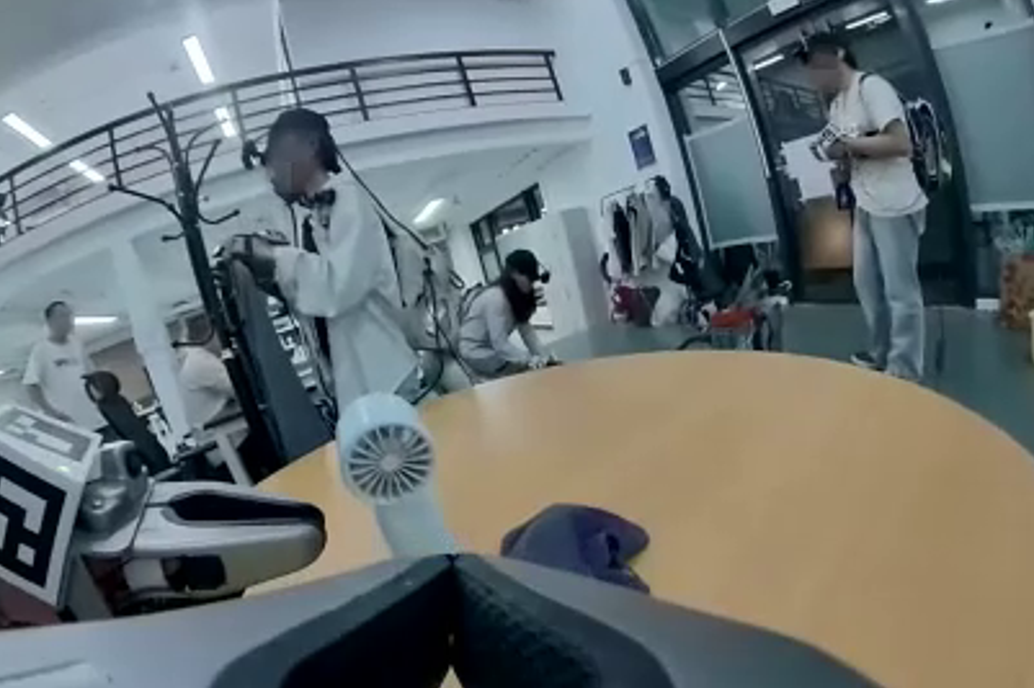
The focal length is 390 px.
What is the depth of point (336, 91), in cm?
327.5
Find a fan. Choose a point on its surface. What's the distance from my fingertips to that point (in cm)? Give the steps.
Where the fingertips would meet: pixel (437, 550), depth ≈ 10.7 cm
Fan: pixel (390, 465), depth ≈ 22.5 cm
Forward = object depth - fingertip depth = 22.5 - 10.7 = 11.8 cm
Right of the fingertips ≈ -3.5 cm
Down from the fingertips ≈ 0.5 cm
Distance = sqrt(forward^2 + right^2 + down^2) = sqrt(11.8^2 + (-3.5)^2 + 0.5^2) = 12.3 cm
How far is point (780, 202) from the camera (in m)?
2.580
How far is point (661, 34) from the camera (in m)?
2.897
